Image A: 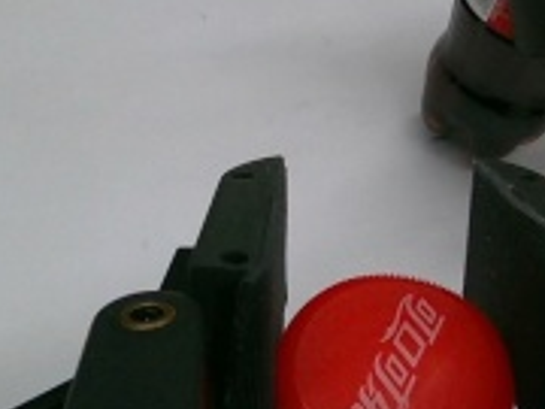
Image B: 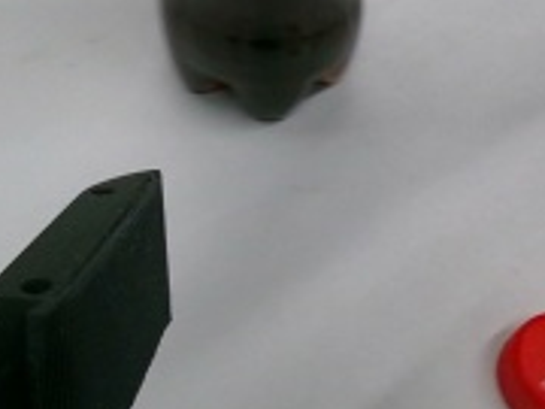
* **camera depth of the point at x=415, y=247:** 18.4 centimeters
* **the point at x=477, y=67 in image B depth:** 22.7 centimeters
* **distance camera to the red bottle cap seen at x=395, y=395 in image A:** 8.2 centimeters
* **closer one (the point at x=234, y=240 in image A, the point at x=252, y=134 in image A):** The point at x=234, y=240 in image A
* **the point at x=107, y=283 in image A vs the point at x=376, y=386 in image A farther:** The point at x=107, y=283 in image A
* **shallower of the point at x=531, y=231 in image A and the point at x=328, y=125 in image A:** The point at x=531, y=231 in image A
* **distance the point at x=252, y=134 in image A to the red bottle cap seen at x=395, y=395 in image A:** 21.7 centimeters
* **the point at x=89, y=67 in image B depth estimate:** 21.8 centimeters
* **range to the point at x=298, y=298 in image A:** 24.6 centimeters
